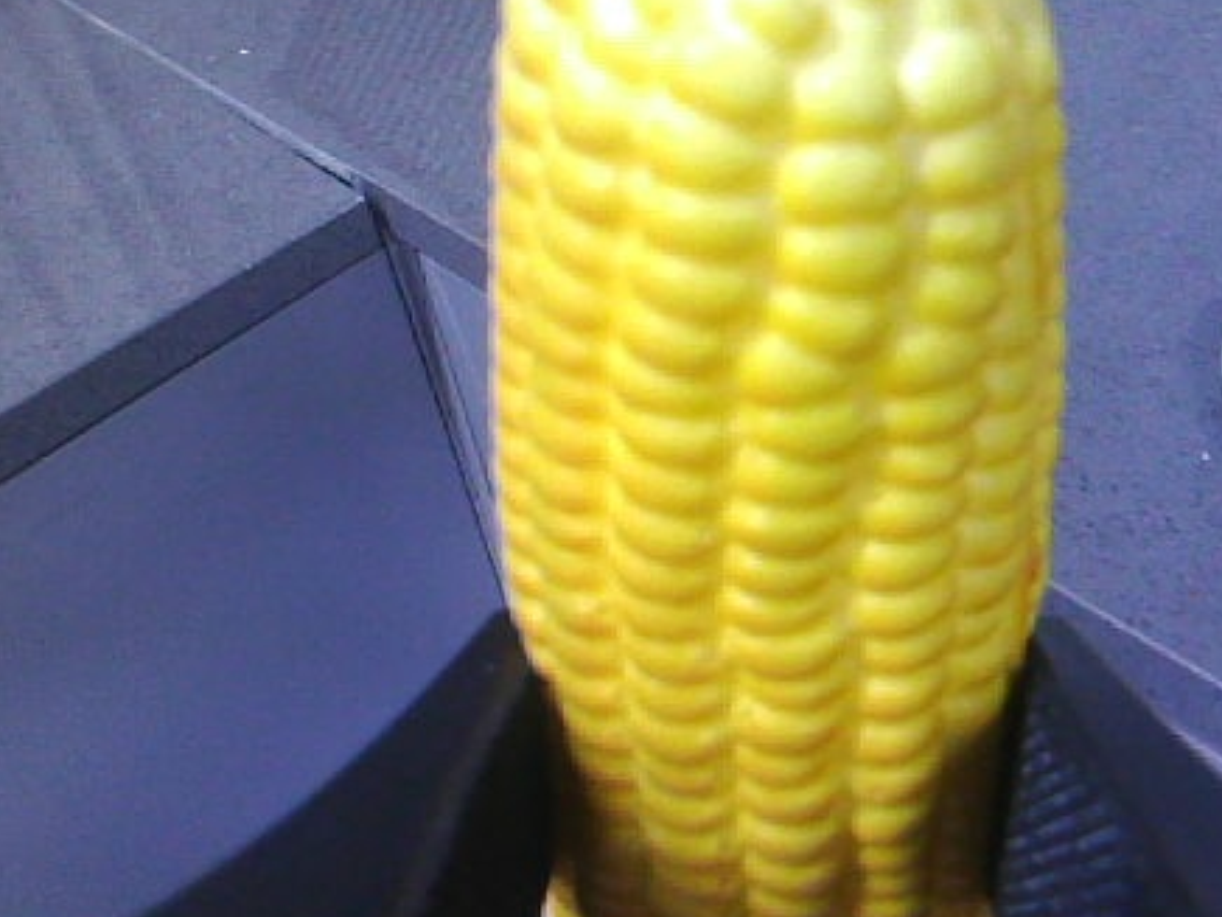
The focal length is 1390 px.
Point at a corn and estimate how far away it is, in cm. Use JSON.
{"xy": [780, 144], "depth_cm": 7.6}
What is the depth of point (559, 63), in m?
0.079
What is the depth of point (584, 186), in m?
0.080
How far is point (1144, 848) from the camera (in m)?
0.078
